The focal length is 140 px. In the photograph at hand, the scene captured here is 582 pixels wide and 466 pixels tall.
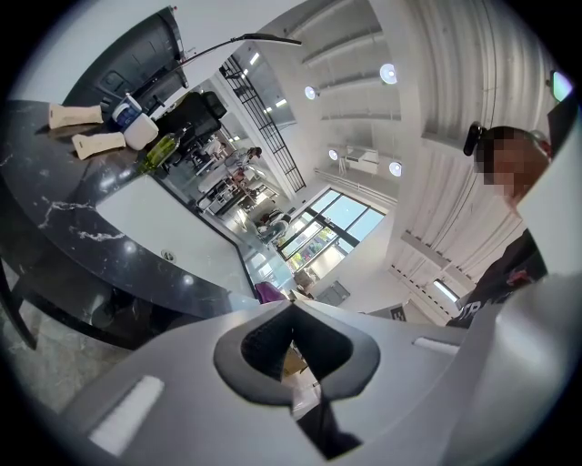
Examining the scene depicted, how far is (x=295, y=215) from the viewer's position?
602.9 centimetres

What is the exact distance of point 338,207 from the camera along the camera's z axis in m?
5.62

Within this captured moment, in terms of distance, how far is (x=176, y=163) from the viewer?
3.313ft

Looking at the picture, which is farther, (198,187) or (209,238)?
(198,187)

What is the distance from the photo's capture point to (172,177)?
1662 mm

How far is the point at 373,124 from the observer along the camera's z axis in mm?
3421

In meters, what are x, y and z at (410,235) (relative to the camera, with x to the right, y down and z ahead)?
(2.312, 0.070, 2.153)

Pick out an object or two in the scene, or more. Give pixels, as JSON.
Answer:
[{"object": "cloth", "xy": [266, 292]}]

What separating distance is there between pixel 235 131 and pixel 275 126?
1560 mm

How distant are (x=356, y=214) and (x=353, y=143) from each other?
2.81m

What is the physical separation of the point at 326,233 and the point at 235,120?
544.4 centimetres

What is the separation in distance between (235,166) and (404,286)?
4994 millimetres

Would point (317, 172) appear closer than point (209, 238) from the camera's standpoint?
No

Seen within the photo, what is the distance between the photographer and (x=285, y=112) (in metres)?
4.42

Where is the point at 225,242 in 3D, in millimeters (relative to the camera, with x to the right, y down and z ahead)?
(-284, 47, 560)

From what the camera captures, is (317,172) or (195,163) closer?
(195,163)

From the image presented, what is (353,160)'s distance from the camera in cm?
456.8

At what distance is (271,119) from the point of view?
4481 mm
